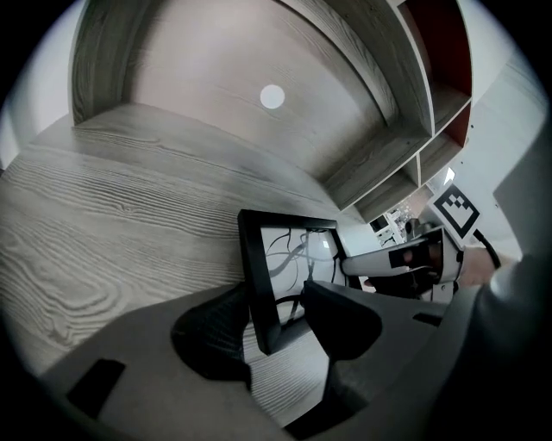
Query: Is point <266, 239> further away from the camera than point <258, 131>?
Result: No.
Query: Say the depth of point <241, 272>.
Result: It's roughly 4.4 in from the lens.
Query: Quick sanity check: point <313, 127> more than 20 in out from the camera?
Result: No.
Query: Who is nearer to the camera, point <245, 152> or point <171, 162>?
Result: Looks like point <171, 162>.
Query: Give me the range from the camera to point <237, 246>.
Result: I'd say 4.9 in.
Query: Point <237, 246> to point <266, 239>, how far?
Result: About 1.4 in, straight-line.
